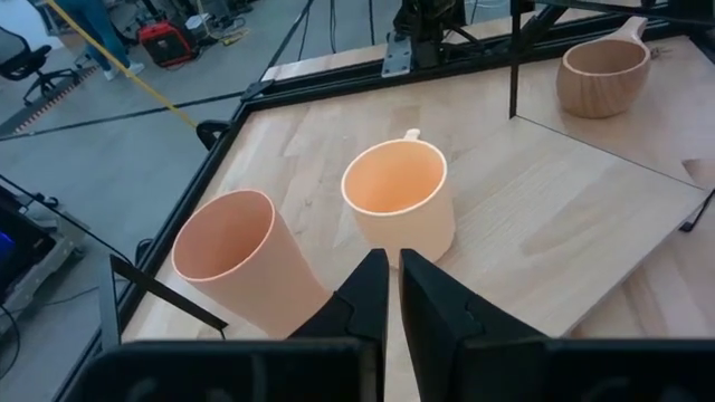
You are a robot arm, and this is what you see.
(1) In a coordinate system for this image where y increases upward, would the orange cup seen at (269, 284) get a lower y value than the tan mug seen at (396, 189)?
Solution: yes
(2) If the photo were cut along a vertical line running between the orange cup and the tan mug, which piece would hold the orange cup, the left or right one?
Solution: left
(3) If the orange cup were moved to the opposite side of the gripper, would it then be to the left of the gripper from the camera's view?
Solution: no
